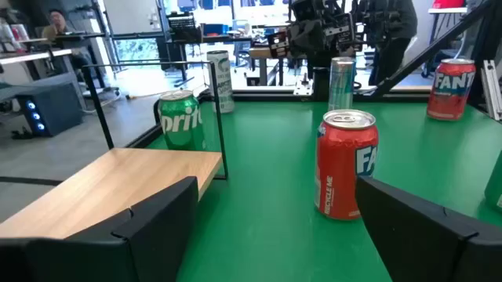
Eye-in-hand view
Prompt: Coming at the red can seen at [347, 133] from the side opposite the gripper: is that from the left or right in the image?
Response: right

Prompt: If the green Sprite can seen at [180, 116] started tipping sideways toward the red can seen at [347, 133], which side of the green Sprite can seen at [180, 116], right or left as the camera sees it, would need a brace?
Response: right

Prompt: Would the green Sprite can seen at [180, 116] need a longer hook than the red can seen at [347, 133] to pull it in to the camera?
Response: yes

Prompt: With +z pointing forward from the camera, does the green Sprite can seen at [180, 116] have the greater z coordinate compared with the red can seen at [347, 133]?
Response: yes

